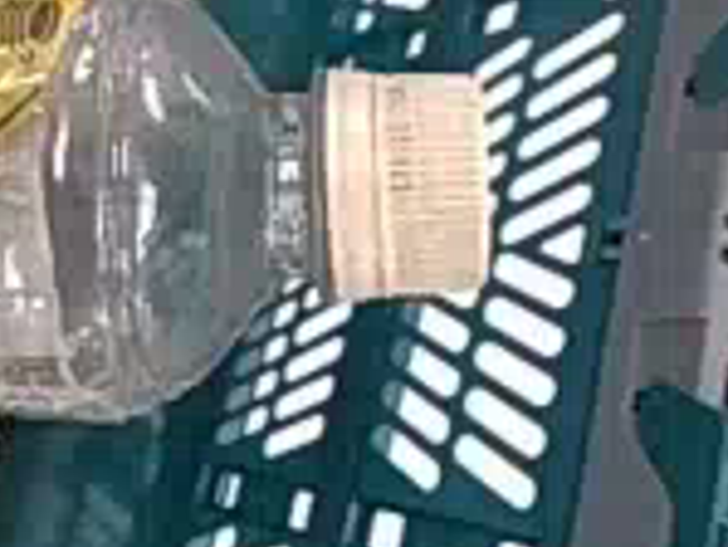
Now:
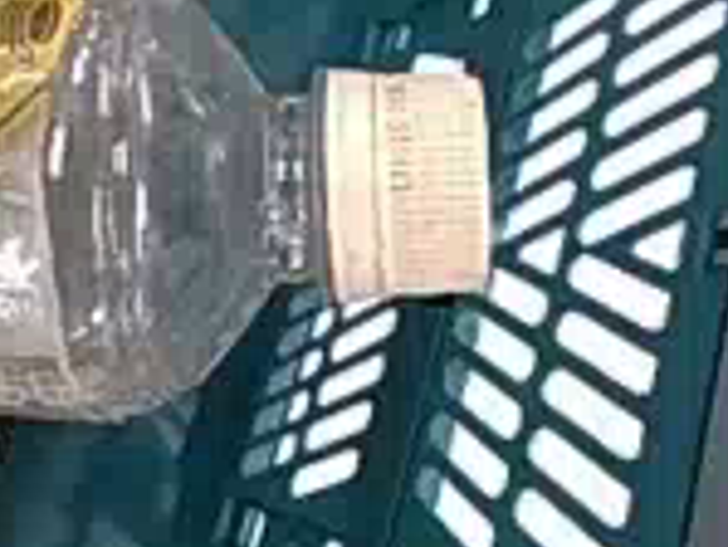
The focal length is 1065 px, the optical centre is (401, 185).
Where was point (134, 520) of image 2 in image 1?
[120, 490]
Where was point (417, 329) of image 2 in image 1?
[370, 315]
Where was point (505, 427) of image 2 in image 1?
[446, 389]
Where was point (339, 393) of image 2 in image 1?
[304, 370]
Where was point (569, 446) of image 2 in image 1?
[497, 401]
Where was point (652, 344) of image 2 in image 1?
[559, 319]
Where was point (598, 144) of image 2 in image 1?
[515, 165]
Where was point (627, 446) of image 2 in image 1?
[541, 397]
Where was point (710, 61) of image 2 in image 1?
[602, 100]
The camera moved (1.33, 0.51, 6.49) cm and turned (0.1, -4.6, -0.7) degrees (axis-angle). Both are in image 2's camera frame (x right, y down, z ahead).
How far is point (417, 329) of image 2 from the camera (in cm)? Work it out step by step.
Match in image 1: (370, 315)
Lens distortion: small
With the camera's turn undone = (370, 315) rotated by (-0.1, 4.6, 0.7) degrees = (454, 317)
Parallax in x = 454 - 417 = 37 px
Pixels from centre = 454 - 401 = 53 px
Depth = (focal length × move right - pixels from centre × move ahead) / parallax = (1065 × 1.33 - 53 × 6.49) / 37 = (1416.45 - 343.97) / 37 = 1072.48 / 37 = 29.0 cm
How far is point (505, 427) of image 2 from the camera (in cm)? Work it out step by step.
Match in image 1: (446, 389)
Lens distortion: small
With the camera's turn undone = (446, 389) rotated by (-0.1, 4.6, 0.7) degrees = (530, 393)
Parallax in y = 393 - 427 = -34 px
Pixels from centre = 393 - 185 = 208 px
Depth = (focal length × move down - pixels from centre × move ahead) / parallax = (1065 × 0.51 - 208 × 6.49) / (-34) = (543.15 - 1349.92) / (-34) = -806.77 / (-34) = 23.7 cm
